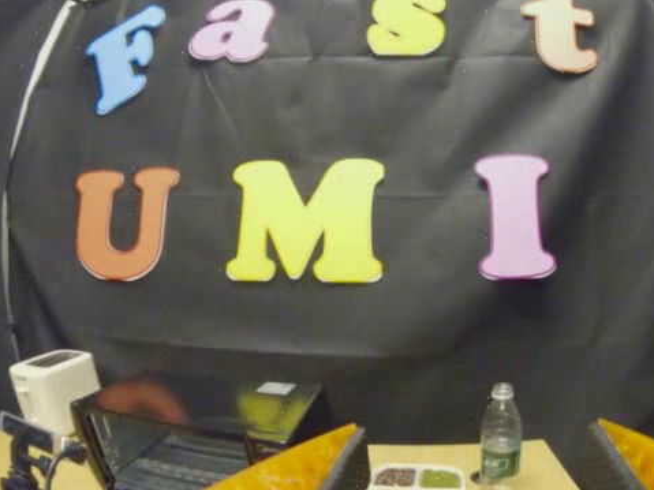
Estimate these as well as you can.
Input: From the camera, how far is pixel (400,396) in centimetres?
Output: 90.8 centimetres.
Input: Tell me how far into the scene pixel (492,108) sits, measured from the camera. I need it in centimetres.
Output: 93.7 centimetres.
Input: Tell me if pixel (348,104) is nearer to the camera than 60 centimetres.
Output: No.
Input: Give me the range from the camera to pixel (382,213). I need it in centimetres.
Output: 96.0 centimetres.
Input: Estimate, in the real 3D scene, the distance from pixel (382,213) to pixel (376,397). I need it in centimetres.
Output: 45.9 centimetres.
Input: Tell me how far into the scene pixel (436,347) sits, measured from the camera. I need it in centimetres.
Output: 90.2 centimetres.
